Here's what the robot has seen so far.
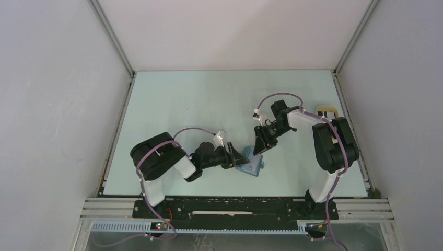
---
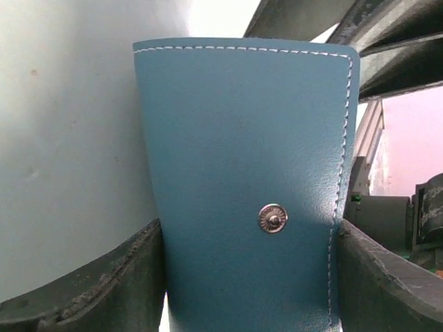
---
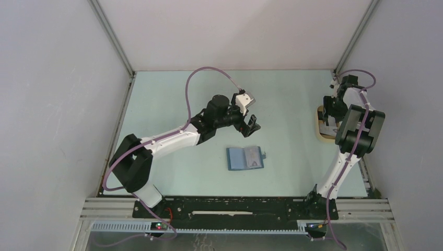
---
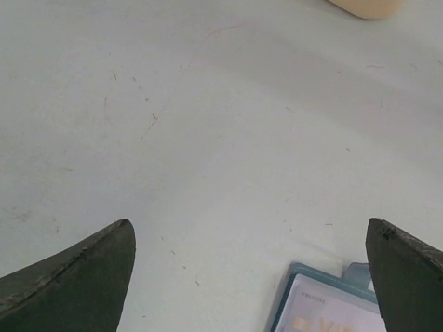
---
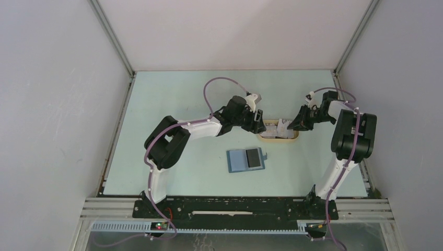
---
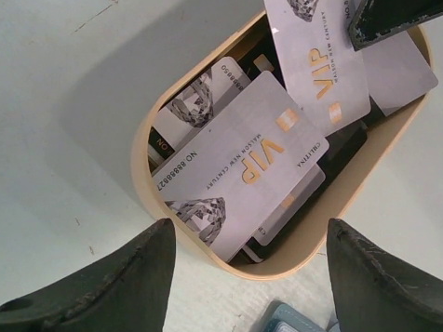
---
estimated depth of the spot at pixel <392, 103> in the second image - 65.6 cm
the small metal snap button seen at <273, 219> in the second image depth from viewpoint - 11.5 cm
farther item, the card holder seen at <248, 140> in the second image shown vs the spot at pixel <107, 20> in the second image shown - the spot at pixel <107, 20> in the second image shown
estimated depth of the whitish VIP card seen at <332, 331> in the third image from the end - 28.7 cm
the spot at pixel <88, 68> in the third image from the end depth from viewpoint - 40.1 cm
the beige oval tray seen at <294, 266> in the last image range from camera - 18.1 cm
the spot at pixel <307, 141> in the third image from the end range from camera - 36.6 cm
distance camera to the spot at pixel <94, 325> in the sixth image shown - 7.5 cm
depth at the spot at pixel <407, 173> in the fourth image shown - 35.3 cm
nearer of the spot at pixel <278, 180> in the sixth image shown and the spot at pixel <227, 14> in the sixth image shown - the spot at pixel <278, 180> in the sixth image shown
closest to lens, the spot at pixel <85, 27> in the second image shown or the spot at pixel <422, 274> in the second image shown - the spot at pixel <422, 274> in the second image shown
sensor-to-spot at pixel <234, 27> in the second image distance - 22.7 cm
